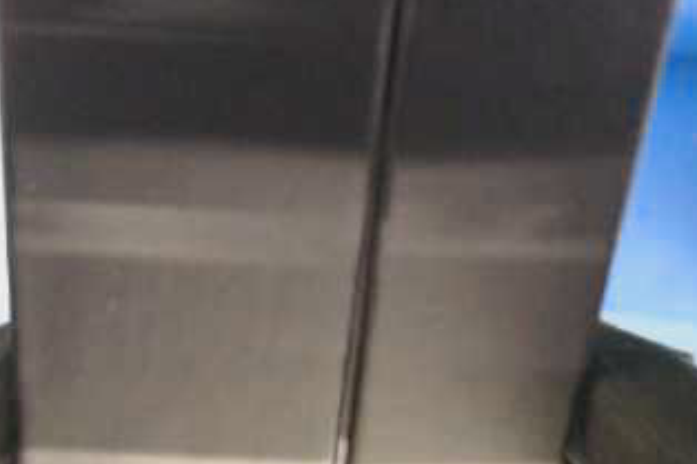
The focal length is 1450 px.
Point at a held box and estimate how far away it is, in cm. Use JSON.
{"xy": [327, 298], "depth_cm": 11.9}
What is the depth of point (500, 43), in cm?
10.4
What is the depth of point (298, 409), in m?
0.127
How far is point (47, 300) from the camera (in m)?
0.116
